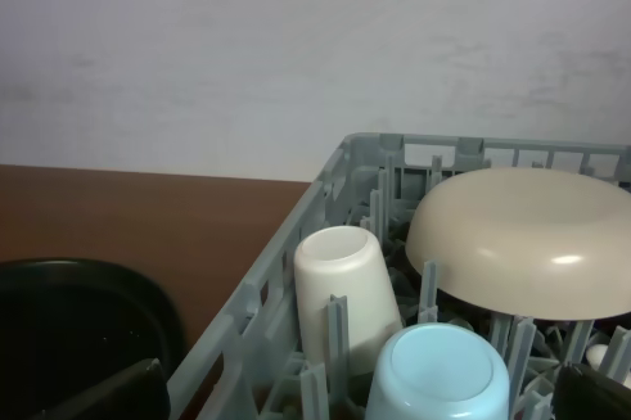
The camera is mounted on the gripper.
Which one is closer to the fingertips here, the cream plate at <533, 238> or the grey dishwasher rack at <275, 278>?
The grey dishwasher rack
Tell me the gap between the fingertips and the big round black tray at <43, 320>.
39.6 cm
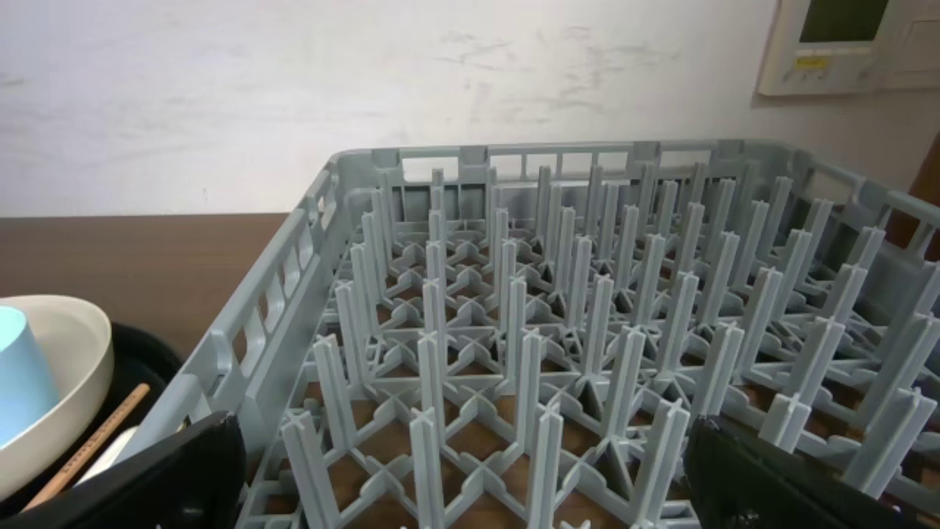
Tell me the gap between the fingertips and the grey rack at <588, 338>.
23.6 cm
